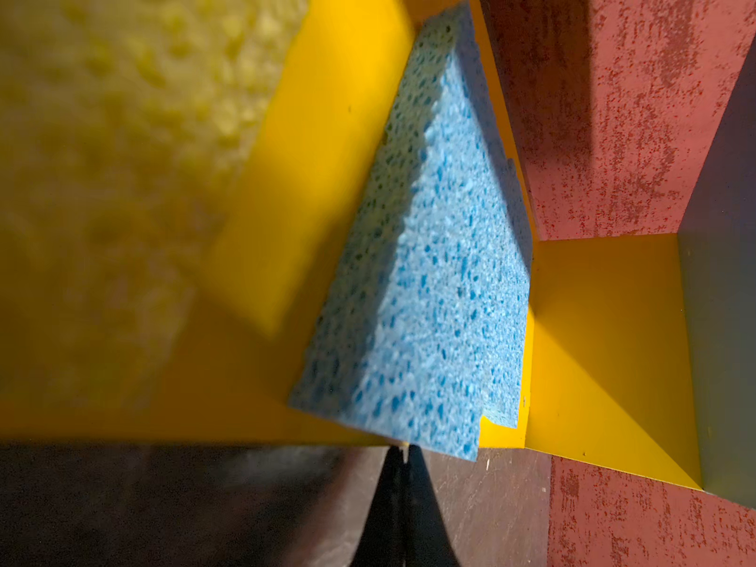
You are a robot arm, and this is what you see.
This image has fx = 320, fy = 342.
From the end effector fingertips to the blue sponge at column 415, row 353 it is 39 millimetres.
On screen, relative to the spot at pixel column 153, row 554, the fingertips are higher.
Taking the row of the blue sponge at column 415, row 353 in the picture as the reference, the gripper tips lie below it.
